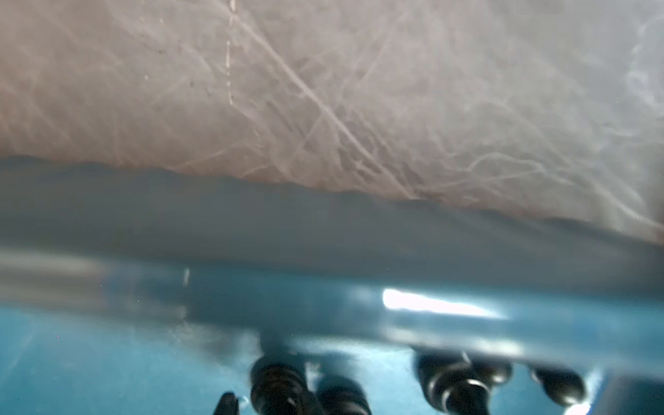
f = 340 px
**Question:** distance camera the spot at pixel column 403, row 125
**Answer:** 0.090 metres.

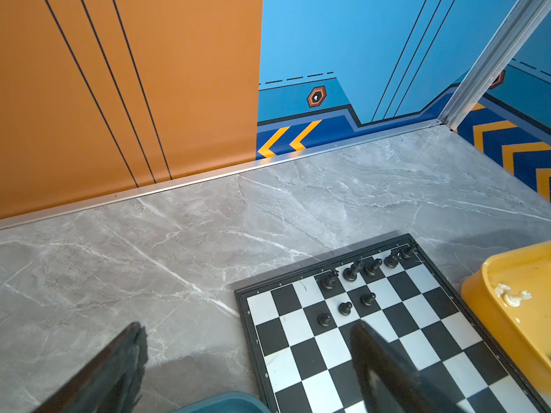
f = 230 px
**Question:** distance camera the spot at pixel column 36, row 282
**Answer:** 0.323 metres.

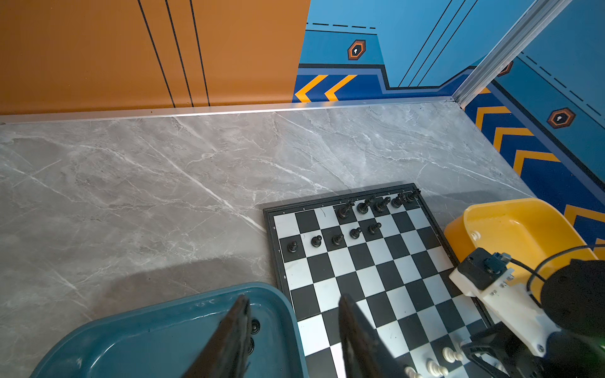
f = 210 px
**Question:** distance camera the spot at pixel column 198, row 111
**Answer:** 0.455 metres.

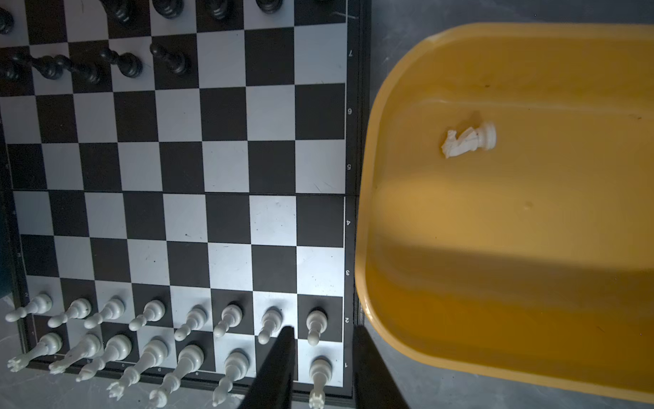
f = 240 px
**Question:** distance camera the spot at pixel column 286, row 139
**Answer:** 0.172 metres.

